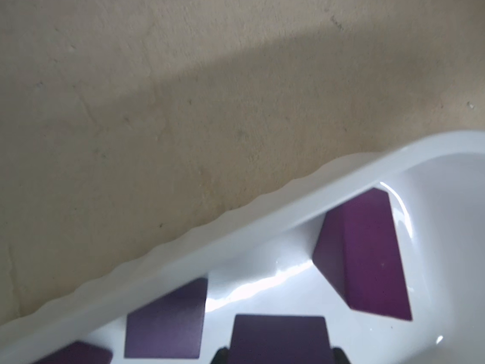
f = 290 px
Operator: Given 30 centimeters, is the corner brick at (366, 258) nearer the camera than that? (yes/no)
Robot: yes
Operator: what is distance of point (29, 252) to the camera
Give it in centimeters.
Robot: 13.1 centimeters
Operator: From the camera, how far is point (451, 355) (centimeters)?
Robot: 14.5 centimeters
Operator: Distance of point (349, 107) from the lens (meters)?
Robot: 0.130 meters
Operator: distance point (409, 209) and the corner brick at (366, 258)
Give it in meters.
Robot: 0.047 meters
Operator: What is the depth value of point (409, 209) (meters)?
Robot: 0.136 meters
